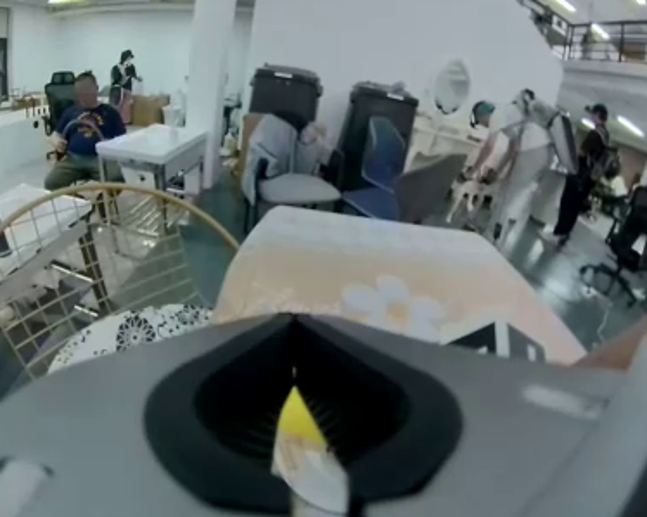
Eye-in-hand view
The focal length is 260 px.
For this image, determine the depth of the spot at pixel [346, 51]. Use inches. Roughly 78.3 in.
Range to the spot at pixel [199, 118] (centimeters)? 156.1 cm or so.
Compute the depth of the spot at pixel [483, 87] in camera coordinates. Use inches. About 92.3 in.
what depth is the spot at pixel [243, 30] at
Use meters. 3.157 m or so.
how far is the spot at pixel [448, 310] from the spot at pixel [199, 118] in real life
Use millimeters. I get 1913 mm.
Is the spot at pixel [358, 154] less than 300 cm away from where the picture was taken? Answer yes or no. yes
